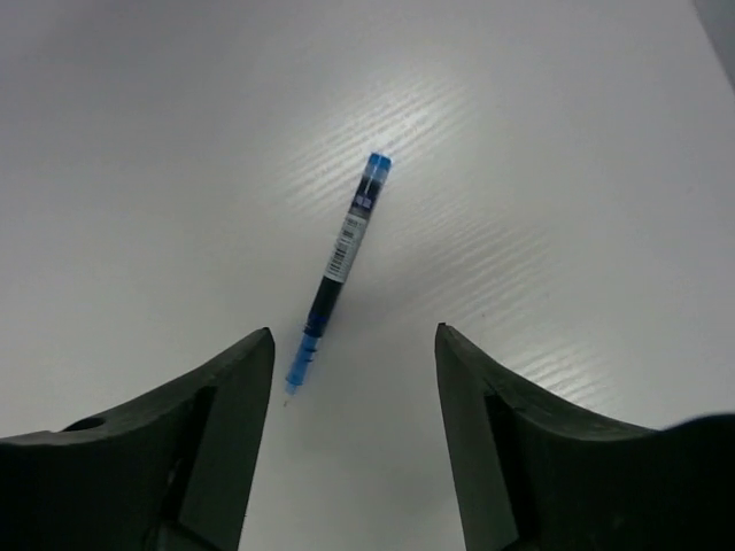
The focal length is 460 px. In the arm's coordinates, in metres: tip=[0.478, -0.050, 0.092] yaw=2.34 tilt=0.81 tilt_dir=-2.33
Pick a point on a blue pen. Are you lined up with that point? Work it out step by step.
Blue pen: at (342, 258)
Where the gripper would land, going straight down: (366, 311)
Offset right in the picture ≈ -0.010 m
Offset up in the picture ≈ 0.025 m
Picture right, in the arm's axes = (cos(yaw), sin(yaw)) = (cos(2.34), sin(2.34)) = (-0.696, 0.718)
Picture up, in the arm's axes = (-sin(yaw), cos(yaw)) = (-0.718, -0.696)
Move = offset right × picture right + offset up × picture up = -0.010 × (-0.696, 0.718) + 0.025 × (-0.718, -0.696) = (-0.011, -0.025) m
Goal = tip + move = (0.478, -0.050) + (-0.011, -0.025) = (0.467, -0.075) m
Length of the move = √((-0.011)² + (-0.025)²) = 0.027 m
Lined up (within 0.02 m)? 0.027 ≥ 0.02, so no
